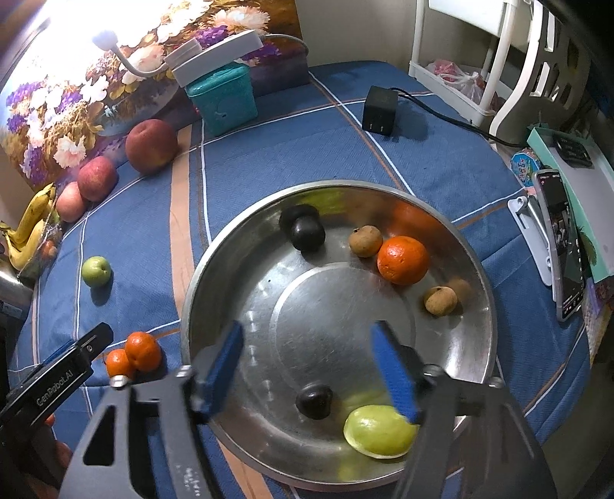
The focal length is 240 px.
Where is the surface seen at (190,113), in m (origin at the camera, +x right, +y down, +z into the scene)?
(-0.181, -0.236, 0.282)

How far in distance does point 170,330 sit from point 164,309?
0.021 m

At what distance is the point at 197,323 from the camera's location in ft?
0.510

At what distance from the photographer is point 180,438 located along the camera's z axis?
0.042 meters

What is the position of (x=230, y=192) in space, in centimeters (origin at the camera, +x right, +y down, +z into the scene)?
(-7.8, -7.3, 22.5)

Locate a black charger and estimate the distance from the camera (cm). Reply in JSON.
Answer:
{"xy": [379, 110], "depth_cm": 20.9}

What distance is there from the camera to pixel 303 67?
0.275 metres

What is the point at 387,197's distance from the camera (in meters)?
0.173

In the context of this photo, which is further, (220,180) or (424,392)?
(220,180)

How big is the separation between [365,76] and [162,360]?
49.4 centimetres

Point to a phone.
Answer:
(562, 246)

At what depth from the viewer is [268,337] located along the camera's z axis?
6.83 inches

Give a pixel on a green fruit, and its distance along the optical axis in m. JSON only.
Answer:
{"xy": [378, 429], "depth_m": 0.112}

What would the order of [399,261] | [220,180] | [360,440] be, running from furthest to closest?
[220,180]
[399,261]
[360,440]

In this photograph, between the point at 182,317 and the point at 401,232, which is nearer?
the point at 182,317

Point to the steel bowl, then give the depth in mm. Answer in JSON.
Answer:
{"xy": [476, 265], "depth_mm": 143}

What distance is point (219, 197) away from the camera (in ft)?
0.736

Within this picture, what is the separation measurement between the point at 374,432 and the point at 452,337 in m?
0.095

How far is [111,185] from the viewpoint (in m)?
0.259

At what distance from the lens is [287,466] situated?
0.373 ft

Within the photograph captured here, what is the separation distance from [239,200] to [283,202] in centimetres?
6.3
